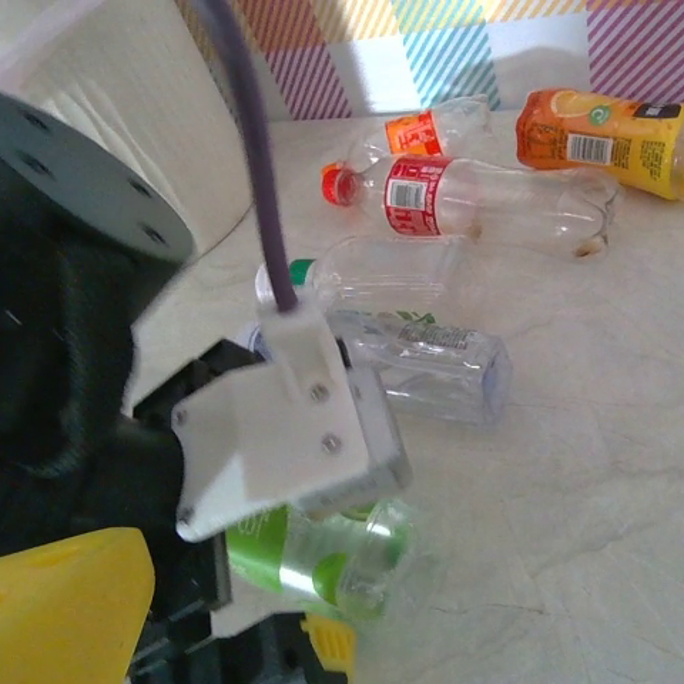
If a vertical line through the gripper splits the frame and I delete the piece lacking the orange bottle at (x=669, y=141), is it the left or right piece that gets deleted?
Answer: Left
Assuming the lens faces south, is the red-label bottle at (x=469, y=200) west or east of the orange bottle at (x=669, y=141)?
Answer: East
